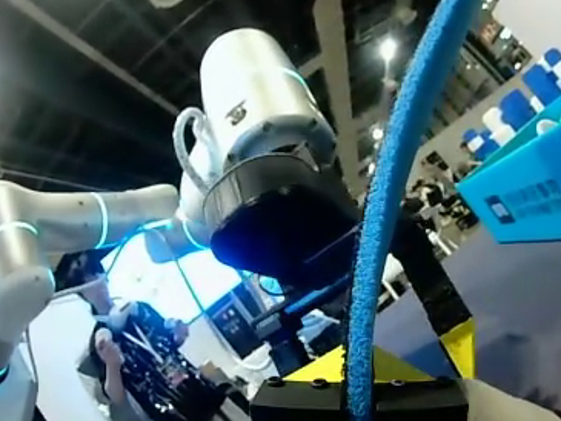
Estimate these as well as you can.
**Can you estimate how far the surface at x=335, y=206 is from the surface at x=245, y=155?**
0.09 m

**depth from camera for the surface at x=129, y=108**
4.74 m

**Estimate how far the surface at x=123, y=172 lies from the surface at x=180, y=17 in the physical scene.**
2.99 m

**Report the depth value at the surface at x=185, y=311.**
1.80 m

**Is the camera more than 14 m away from the surface at x=123, y=172? Return a boolean.**
False

